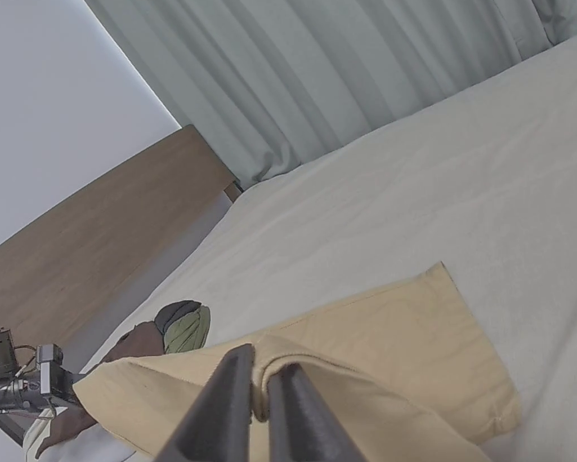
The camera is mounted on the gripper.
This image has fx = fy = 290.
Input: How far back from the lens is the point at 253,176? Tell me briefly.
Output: The camera is separated from the point at 253,176 by 1.449 meters.
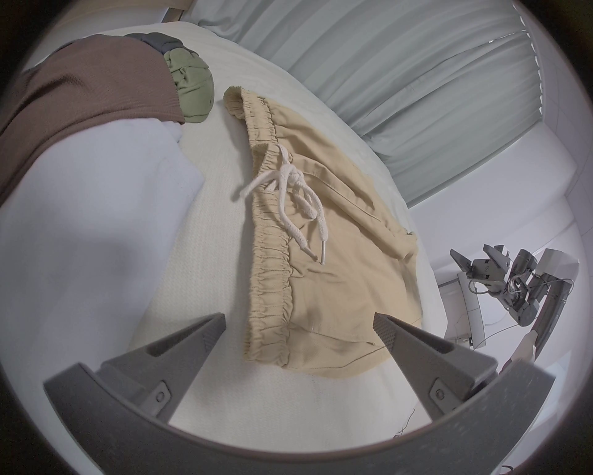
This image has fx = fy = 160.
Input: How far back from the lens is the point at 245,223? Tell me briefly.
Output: The camera is separated from the point at 245,223 by 0.126 meters.
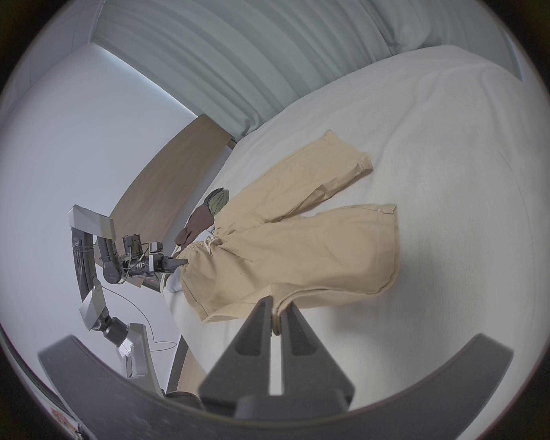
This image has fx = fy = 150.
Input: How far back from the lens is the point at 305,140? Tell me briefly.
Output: The camera is separated from the point at 305,140 by 0.436 meters.
